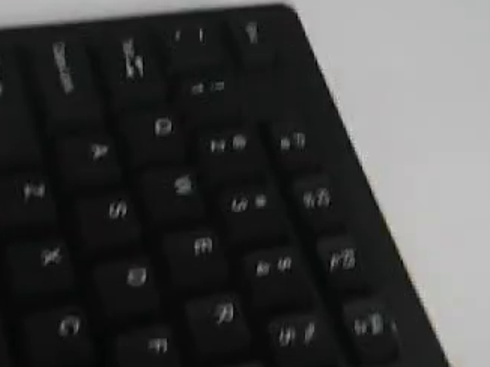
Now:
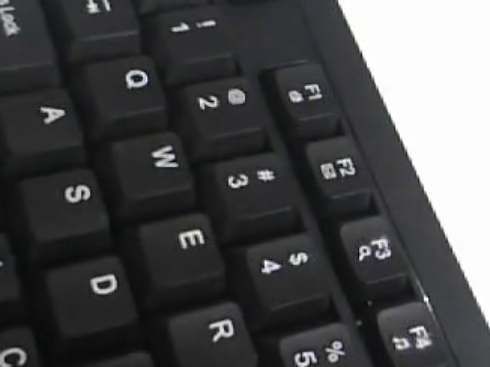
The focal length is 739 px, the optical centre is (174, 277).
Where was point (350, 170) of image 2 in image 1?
[326, 200]
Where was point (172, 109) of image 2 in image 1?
[189, 147]
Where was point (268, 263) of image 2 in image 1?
[261, 263]
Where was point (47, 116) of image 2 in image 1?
[95, 151]
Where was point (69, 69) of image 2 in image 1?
[112, 118]
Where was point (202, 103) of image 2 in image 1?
[213, 145]
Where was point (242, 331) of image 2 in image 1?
[240, 313]
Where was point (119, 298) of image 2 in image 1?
[147, 288]
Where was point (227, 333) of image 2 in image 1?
[228, 318]
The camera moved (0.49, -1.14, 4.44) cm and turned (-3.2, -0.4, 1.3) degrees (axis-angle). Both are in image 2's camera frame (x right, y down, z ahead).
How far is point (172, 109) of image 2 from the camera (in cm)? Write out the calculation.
Match in image 1: (189, 147)
Lens distortion: small
With the camera's turn undone = (189, 147) rotated by (3.2, 0.4, -1.3) degrees = (191, 104)
Shift in x = 191 − 172 = 19 px
Pixels from centre = 191 − 174 = 17 px
Depth = (focal length × move right − pixels from centre × move ahead) / shift = (739 × 0.49 − 17 × 4.44) / 19 = (362.11 − 75.48) / 19 = 286.63 / 19 = 15.1 cm
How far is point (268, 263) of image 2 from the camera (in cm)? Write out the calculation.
Match in image 1: (261, 263)
Lens distortion: small
With the camera's turn undone = (261, 263) rotated by (3.2, 0.4, -1.3) degrees = (266, 220)
Shift in y = 220 − 263 = -43 px
Pixels from centre = 220 − 277 = -57 px
Depth = (focal length × move down − pixels from centre × move ahead) / shift = (739 × (-1.14) − (-57) × 4.44) / (-43) = (-842.46 − (-253.08)) / (-43) = -589.38 / (-43) = 13.7 cm
